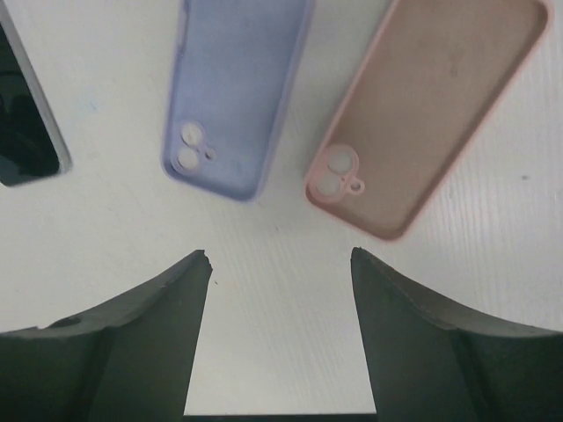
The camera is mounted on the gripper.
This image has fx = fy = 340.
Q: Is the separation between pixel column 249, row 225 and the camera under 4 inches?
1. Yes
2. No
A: 2. No
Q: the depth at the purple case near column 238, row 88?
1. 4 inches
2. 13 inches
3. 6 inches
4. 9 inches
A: 4. 9 inches
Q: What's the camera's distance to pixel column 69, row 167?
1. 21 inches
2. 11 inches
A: 2. 11 inches
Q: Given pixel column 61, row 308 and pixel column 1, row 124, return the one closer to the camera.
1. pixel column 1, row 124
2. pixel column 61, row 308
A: 1. pixel column 1, row 124
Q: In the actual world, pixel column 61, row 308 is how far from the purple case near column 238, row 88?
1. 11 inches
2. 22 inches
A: 1. 11 inches
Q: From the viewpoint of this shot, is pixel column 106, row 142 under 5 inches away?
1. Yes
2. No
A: 2. No
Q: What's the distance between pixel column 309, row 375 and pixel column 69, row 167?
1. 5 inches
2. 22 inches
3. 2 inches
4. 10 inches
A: 4. 10 inches
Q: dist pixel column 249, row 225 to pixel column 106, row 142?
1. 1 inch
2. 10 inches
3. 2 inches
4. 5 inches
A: 4. 5 inches
